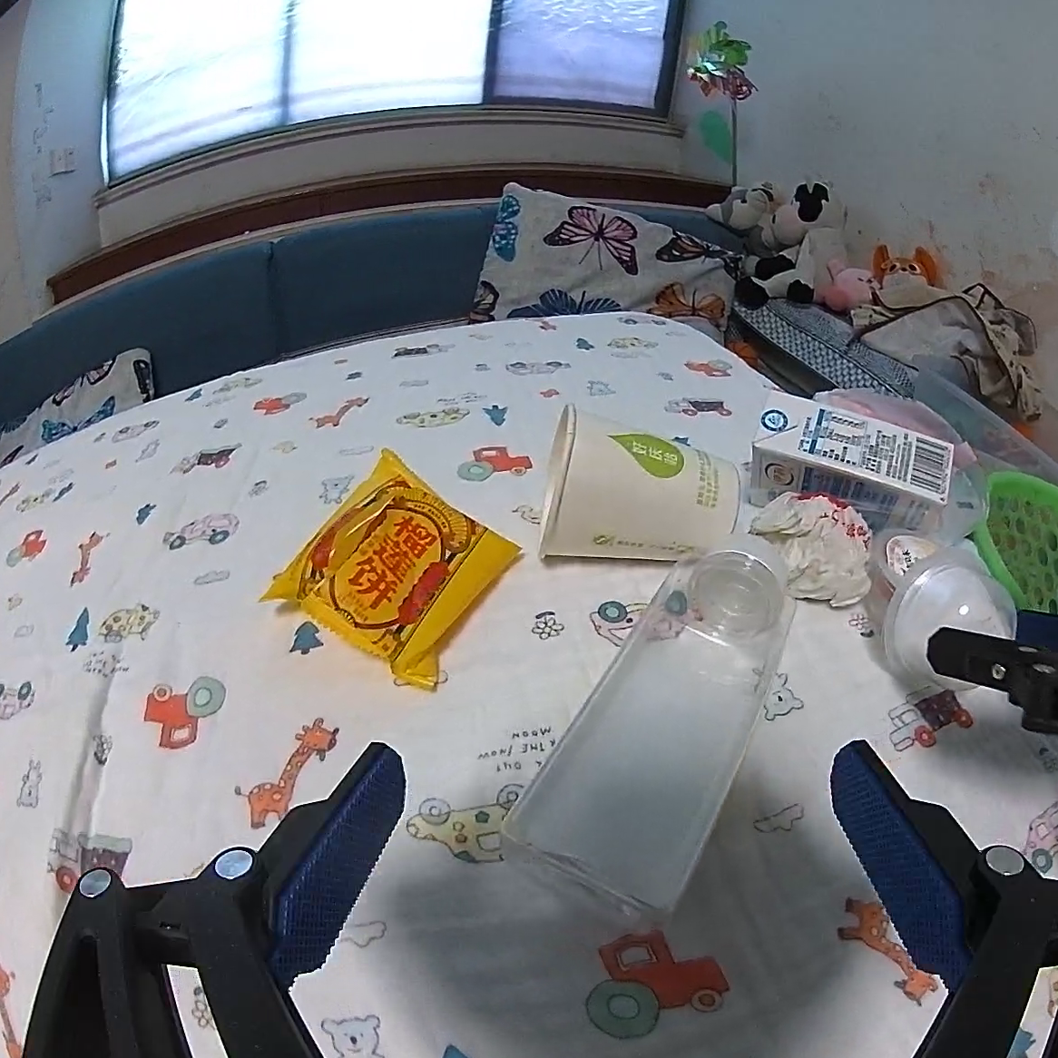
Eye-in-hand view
(1) From the camera's viewpoint, on which side of the crumpled wrapper is the yellow snack packet located at x=389, y=566 located: right or left?
Solution: Left.
(2) Of two statements, 'the crumpled wrapper is left of the centre' and 'the crumpled wrapper is right of the centre', which is false, the second or the first?
Solution: The first.
(3) To look directly at the milk carton located at x=859, y=463, should a person facing the camera head-on turn right or left?
Solution: Left.
